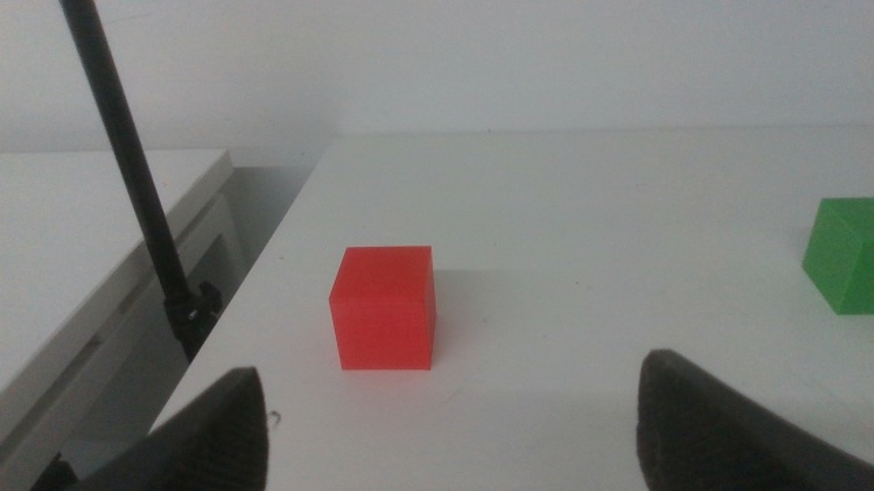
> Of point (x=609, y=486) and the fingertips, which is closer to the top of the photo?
The fingertips.
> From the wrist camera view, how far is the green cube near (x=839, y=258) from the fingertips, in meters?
About 0.331 m.
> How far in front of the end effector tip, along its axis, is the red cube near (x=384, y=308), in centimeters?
About 18.4 cm.
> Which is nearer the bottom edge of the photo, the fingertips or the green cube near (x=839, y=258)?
The fingertips.
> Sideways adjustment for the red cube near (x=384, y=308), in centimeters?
Left 3.1 cm.
